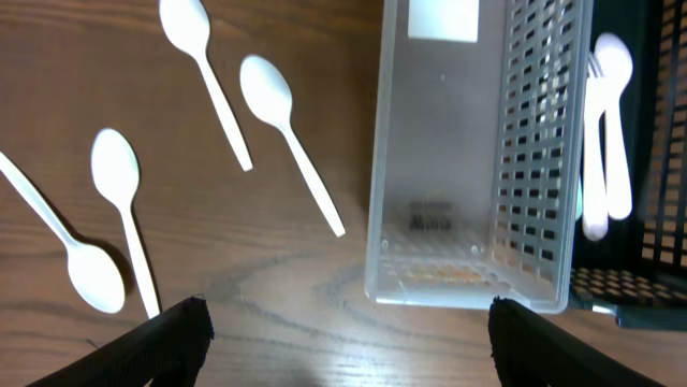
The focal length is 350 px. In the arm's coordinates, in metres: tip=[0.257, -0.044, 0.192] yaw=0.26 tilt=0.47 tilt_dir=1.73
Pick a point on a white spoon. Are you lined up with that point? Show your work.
White spoon: at (265, 89)
Where the gripper would land: (332, 235)
Gap right in the picture ≈ -0.057 m
Gap up in the picture ≈ 0.122 m
Picture right, in the arm's axes = (cos(yaw), sin(yaw)) = (cos(0.26), sin(0.26)) = (0.966, 0.257)
Picture up, in the arm's axes = (-sin(yaw), cos(yaw)) = (-0.257, 0.966)
Move = gap right · picture right + gap up · picture up = -0.057 · (0.966, 0.257) + 0.122 · (-0.257, 0.966) = (-0.086, 0.103) m
Target = tip + move = (0.257, -0.044) + (-0.086, 0.103) = (0.171, 0.059) m
Distance to move = √((-0.086)² + 0.103²) = 0.134 m
Lined up (within 0.02 m)? 0.134 ≥ 0.02, so no
